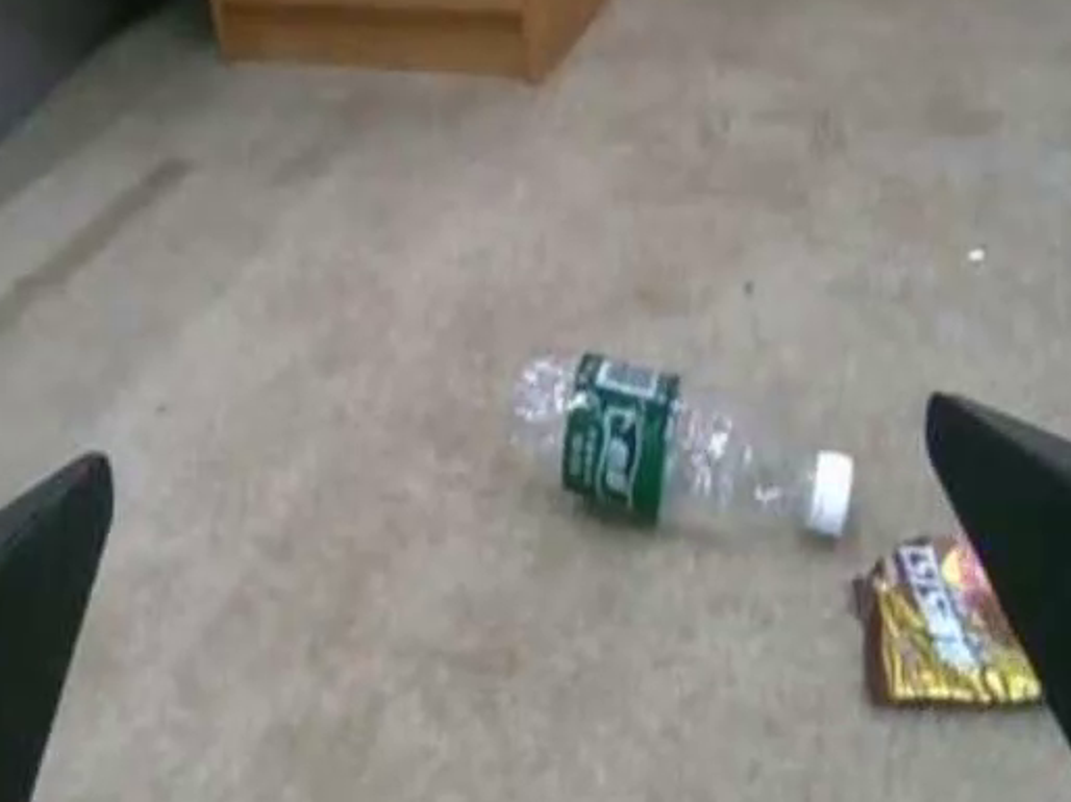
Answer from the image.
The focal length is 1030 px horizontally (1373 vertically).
To grasp the green label, the gripper must open about 2.1 inches.
